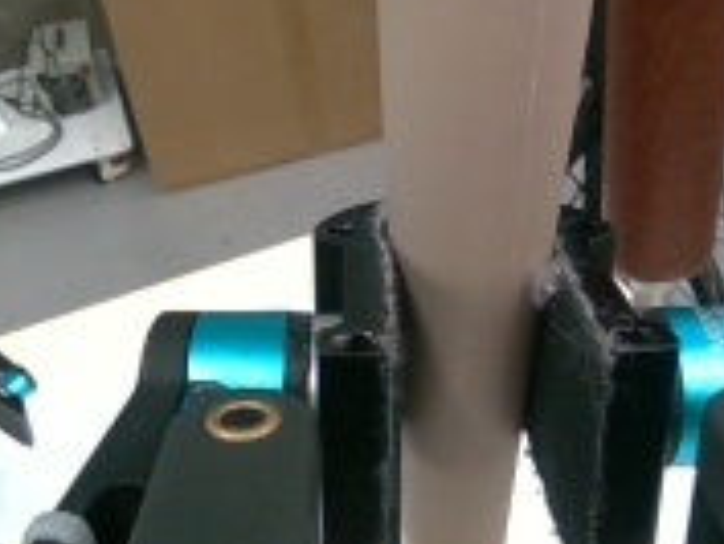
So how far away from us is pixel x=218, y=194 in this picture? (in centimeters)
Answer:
196.6 cm or so.
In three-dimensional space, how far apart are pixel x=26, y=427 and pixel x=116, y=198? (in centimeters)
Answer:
It's about 166.8 cm.
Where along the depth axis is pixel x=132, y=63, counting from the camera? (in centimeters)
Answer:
Its depth is about 183.9 cm.
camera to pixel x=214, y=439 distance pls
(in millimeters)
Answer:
Looks like 68 mm.
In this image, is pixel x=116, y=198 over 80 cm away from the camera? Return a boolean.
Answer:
True
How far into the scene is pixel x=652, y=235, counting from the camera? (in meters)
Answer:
Roughly 0.133 m.
